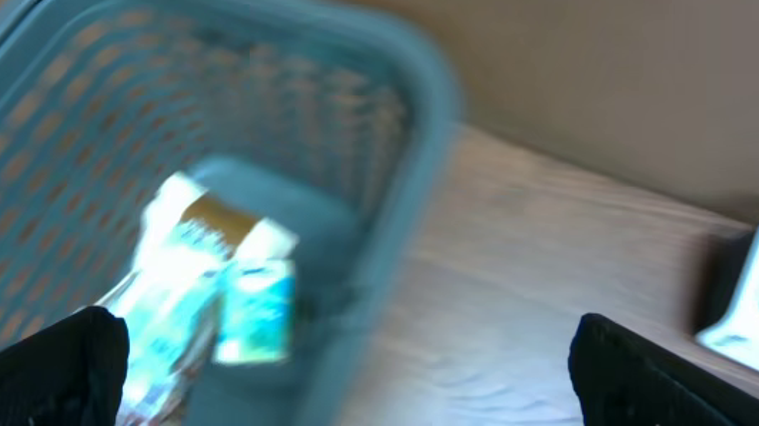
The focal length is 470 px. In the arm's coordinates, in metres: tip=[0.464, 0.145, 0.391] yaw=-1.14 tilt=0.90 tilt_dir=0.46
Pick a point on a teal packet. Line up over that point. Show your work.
Teal packet: pixel (260, 281)
Where the gripper would land: (348, 367)
Offset right in the picture ≈ -0.070 m
Offset up in the picture ≈ 0.066 m
Picture right, in the arm's axes = (cos(yaw), sin(yaw)) = (cos(-1.14), sin(-1.14)) = (0.418, -0.909)
Picture up, in the arm's axes = (-sin(yaw), cos(yaw)) = (0.909, 0.418)
Move = offset right × picture right + offset up × picture up = -0.070 × (0.418, -0.909) + 0.066 × (0.909, 0.418) = (0.031, 0.091) m
Goal = tip + move = (0.464, 0.145) + (0.031, 0.091) = (0.495, 0.236) m
Distance to move = √(0.031² + 0.091²) = 0.096 m
Lined up to begin with (within 0.02 m)? 0.096 ≥ 0.02, so no
